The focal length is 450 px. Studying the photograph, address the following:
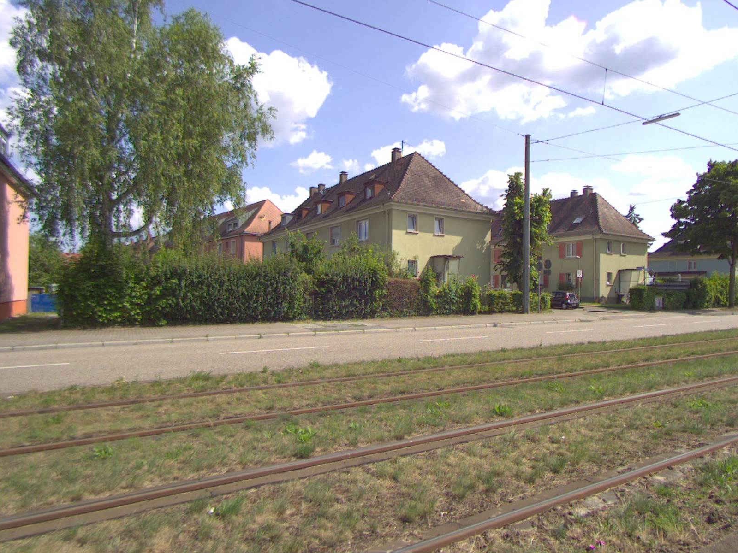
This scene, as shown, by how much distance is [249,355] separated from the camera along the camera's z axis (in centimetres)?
1037

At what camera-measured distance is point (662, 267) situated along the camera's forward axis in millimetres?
64518

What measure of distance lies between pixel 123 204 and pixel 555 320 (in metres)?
19.3

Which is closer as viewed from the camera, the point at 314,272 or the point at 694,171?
the point at 314,272

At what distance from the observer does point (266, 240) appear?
157 ft

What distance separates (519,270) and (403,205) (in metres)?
9.22

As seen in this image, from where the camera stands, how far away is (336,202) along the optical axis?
36.1 m

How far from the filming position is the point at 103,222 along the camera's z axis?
18516 millimetres

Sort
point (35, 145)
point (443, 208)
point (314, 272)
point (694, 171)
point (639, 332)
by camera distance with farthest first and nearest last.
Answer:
1. point (694, 171)
2. point (443, 208)
3. point (314, 272)
4. point (35, 145)
5. point (639, 332)

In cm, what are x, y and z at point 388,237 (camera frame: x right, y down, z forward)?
(122, -236, 2816)

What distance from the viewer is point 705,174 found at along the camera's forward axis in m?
37.0

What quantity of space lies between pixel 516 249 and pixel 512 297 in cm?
511

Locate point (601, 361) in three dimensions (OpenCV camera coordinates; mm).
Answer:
(4603, 1607, 8845)

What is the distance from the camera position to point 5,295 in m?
22.3

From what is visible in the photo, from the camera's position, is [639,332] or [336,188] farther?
[336,188]

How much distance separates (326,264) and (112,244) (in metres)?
8.81

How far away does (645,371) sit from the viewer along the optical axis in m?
7.82

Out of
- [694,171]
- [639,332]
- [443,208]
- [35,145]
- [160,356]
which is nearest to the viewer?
[160,356]

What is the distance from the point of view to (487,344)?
39.0ft

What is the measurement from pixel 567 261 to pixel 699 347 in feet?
114

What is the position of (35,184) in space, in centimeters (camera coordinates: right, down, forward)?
(-1180, -315, 1648)

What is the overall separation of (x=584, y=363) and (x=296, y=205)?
121 ft

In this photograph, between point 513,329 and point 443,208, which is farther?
point 443,208
